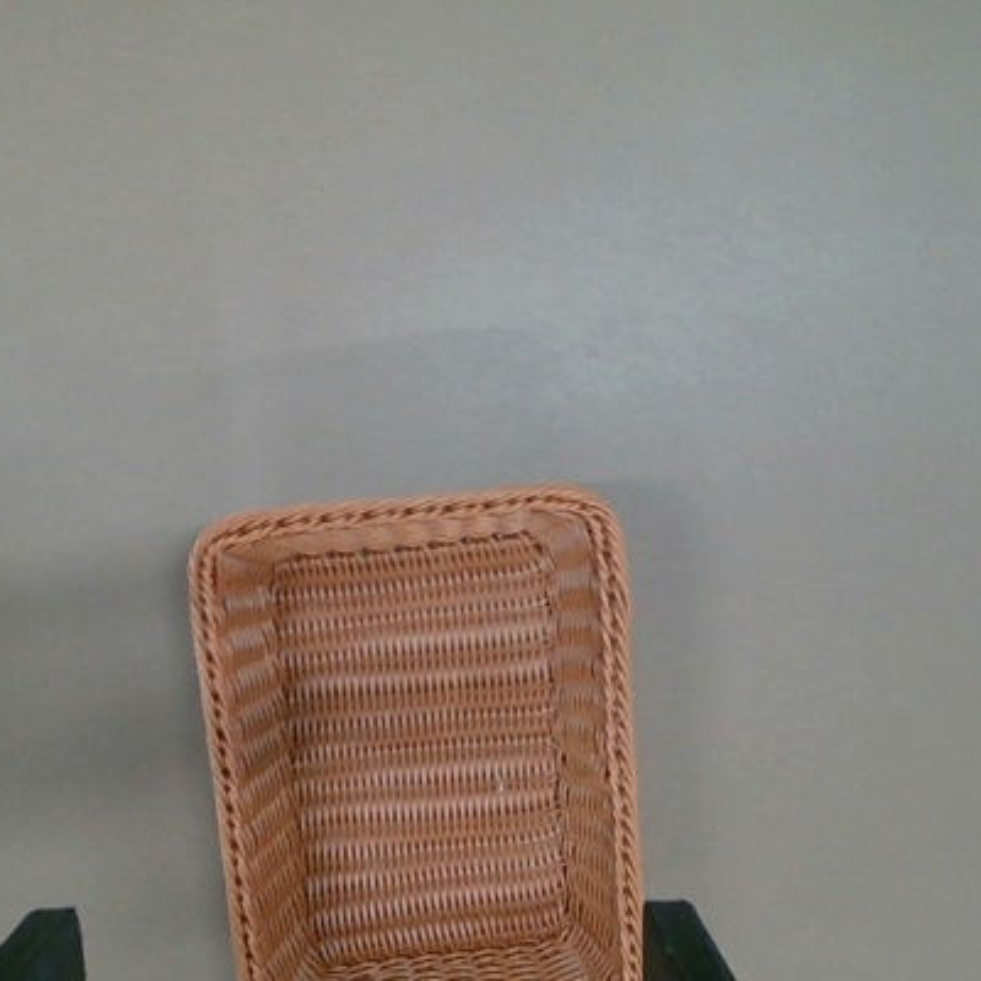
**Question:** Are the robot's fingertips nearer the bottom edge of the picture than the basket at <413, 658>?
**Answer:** yes

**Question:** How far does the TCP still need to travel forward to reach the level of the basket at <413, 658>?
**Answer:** 0.426 m

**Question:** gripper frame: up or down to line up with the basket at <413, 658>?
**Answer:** down

